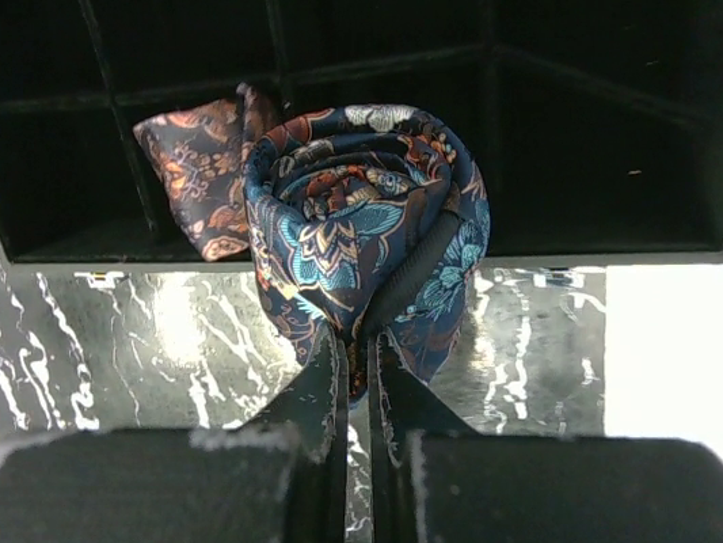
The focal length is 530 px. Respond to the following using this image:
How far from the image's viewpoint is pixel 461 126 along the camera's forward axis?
0.848 ft

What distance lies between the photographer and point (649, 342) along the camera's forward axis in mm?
289

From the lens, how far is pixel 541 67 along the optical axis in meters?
0.247

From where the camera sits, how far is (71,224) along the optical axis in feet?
1.054

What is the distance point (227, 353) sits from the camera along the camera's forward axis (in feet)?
1.212

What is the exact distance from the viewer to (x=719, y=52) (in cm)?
19.4

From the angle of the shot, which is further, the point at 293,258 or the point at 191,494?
the point at 293,258

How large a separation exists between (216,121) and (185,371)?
22.4 cm

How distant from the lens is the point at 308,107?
0.776 ft

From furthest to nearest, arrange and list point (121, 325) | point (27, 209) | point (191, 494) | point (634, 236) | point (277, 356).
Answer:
1. point (121, 325)
2. point (277, 356)
3. point (27, 209)
4. point (634, 236)
5. point (191, 494)

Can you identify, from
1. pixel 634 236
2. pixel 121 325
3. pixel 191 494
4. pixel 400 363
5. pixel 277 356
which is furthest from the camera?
pixel 121 325

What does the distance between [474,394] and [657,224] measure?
15.8 cm

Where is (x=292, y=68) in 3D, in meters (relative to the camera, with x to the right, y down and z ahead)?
(-0.030, -0.086, 0.225)

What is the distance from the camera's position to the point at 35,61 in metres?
0.296

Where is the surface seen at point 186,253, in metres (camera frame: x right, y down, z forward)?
(-0.085, -0.009, 0.259)

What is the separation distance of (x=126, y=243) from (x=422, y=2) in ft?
0.639

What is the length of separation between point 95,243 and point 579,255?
0.247 meters

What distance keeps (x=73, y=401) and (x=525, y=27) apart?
42.6 centimetres

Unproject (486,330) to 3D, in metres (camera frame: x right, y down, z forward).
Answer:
(0.073, 0.034, 0.311)

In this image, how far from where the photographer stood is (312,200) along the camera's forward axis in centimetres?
14.0

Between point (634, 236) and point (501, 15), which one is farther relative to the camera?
point (501, 15)

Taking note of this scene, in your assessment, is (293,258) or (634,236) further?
(634,236)

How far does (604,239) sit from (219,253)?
16.6 centimetres
